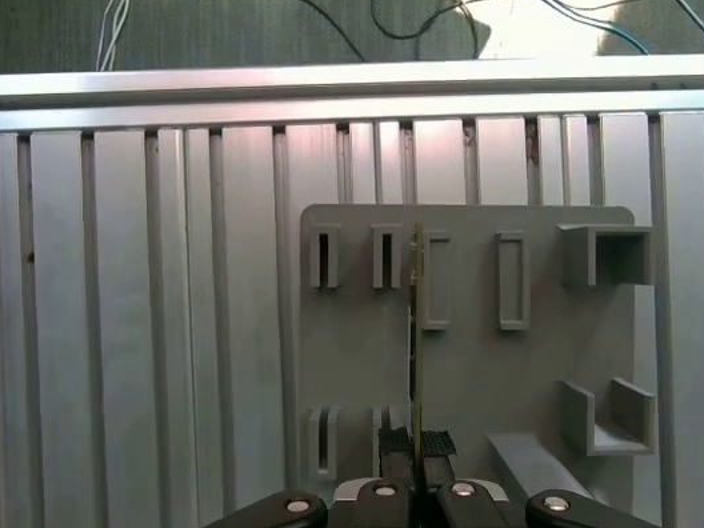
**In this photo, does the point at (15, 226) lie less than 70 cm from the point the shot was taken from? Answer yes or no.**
Yes

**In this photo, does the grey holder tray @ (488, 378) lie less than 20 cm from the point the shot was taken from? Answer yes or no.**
No

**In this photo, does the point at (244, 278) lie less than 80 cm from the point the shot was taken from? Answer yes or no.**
Yes

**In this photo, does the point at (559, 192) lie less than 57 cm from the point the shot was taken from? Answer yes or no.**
Yes

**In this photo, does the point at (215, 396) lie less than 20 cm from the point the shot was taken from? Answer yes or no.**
No

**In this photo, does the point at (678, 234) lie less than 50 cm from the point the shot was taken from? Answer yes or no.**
Yes

